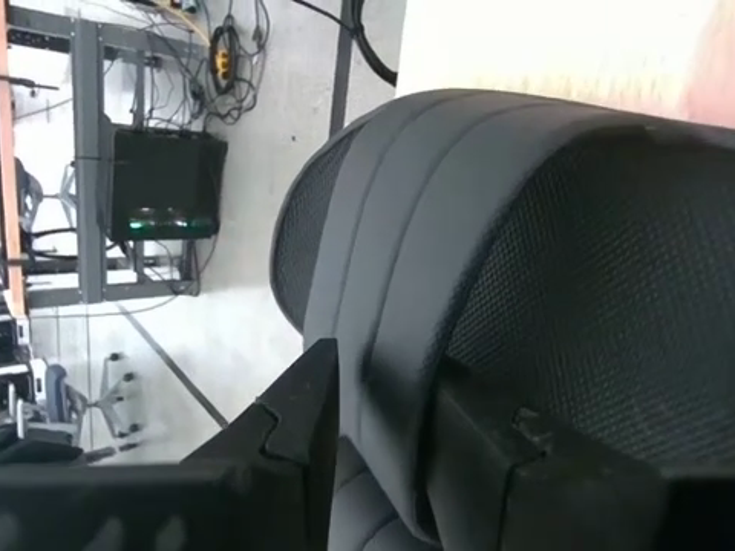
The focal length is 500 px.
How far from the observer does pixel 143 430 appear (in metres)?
3.384

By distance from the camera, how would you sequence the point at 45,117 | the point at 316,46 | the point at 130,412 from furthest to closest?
the point at 130,412
the point at 45,117
the point at 316,46

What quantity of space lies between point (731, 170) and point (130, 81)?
2634 mm

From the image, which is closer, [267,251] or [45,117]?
[267,251]

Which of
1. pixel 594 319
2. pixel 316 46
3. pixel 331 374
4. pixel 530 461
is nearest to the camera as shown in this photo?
pixel 530 461

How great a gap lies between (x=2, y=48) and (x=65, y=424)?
2626 millimetres

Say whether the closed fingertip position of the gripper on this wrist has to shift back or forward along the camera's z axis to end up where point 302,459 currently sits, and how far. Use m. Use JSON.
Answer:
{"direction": "back", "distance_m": 0.052}

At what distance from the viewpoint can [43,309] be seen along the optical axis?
2065 millimetres

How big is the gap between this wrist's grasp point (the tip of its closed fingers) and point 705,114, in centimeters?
9.1

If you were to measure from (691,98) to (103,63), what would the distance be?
7.943 feet

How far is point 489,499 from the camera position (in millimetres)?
66

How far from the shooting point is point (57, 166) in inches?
90.45

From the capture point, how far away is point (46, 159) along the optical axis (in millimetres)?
2302

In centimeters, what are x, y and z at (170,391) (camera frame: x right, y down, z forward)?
(-119.9, 70.4, 291.9)

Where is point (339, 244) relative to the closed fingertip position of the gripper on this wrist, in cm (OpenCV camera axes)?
(-0.8, -2.7, 0.4)

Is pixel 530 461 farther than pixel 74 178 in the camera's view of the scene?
No

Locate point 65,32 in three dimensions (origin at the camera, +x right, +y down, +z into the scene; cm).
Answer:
(-122.9, -98.7, 191.5)

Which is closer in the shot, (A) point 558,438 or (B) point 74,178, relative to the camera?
(A) point 558,438

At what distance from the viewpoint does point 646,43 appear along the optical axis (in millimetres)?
121

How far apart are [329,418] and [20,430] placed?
3867mm

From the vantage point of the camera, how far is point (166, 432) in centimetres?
304.7

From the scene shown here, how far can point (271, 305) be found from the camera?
197.0 centimetres

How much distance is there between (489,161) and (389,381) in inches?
1.73

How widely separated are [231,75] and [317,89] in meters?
0.632

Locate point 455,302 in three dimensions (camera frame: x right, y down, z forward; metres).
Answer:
(0.014, 0.004, 0.083)

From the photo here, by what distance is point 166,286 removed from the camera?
2.444 meters

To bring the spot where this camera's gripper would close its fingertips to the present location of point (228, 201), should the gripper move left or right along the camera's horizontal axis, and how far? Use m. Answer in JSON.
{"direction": "left", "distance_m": 0.621}
